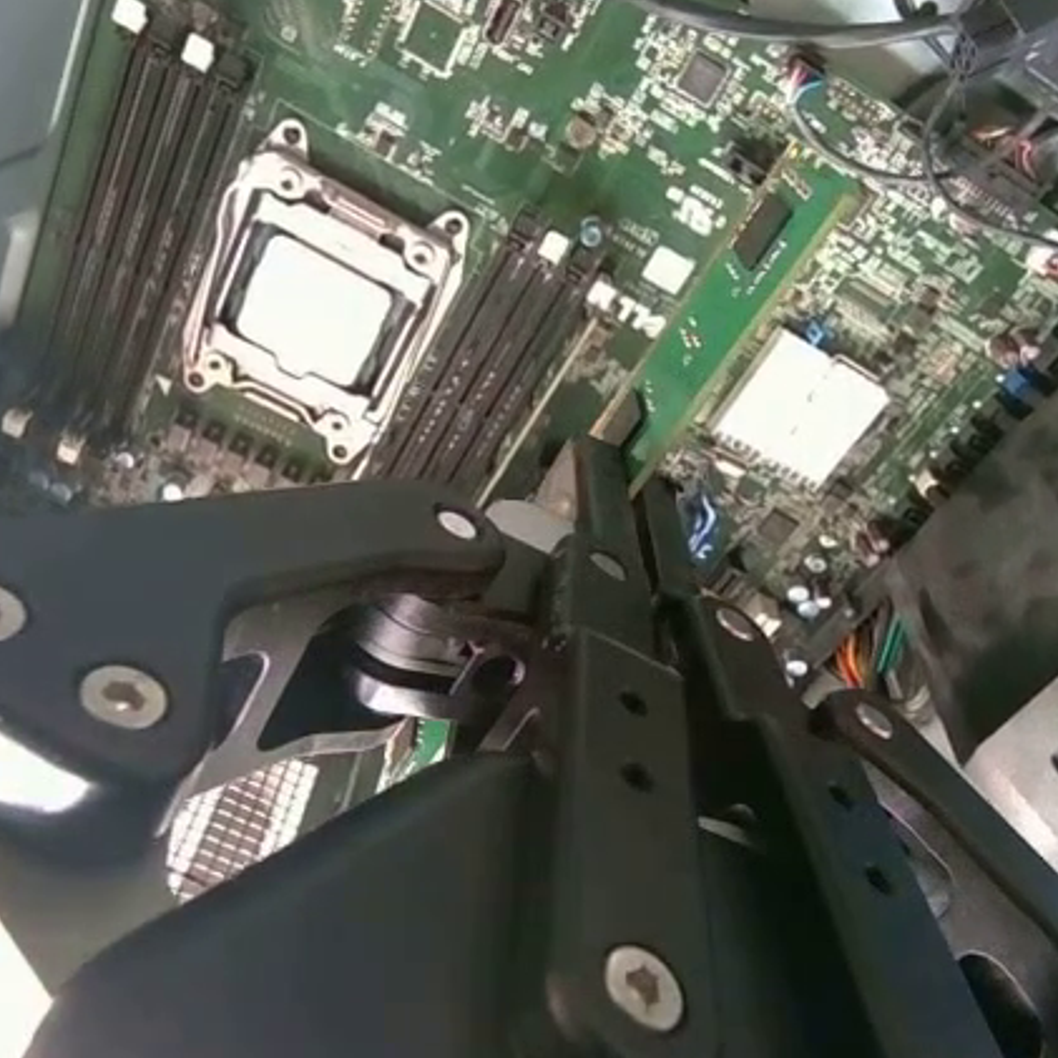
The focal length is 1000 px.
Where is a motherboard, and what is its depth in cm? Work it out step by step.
Pixel: (430, 219)
Opposite edges: (61, 170), (1019, 398)
Apparent size = √((1019 - 61)² + (398 - 170)²) = 985 px
Real size ≈ 32.3 cm
Distance = focal length × real size / apparent size = 1000 × 32.3 / 985 = 32.8 cm
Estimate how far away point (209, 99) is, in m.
0.300
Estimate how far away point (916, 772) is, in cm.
11.6
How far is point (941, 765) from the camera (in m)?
0.120
